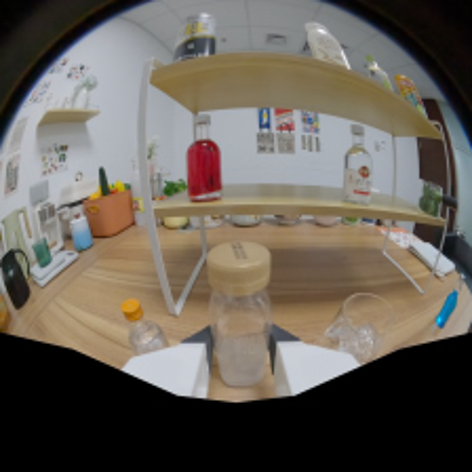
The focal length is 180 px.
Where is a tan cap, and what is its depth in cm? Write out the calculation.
Position in the image: (239, 268)
Edge pixels: (207, 268), (268, 268)
Size in the image = 268 - 207 = 61 px
True size: about 3.2 cm
Distance = focal length * true size / size in the image = 180 * 3.2 / 61 = 9.4 cm
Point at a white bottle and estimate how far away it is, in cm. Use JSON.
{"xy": [135, 190], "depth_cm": 61.1}
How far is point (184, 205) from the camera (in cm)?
18.4
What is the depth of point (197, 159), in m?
0.175
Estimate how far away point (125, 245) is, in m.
0.488
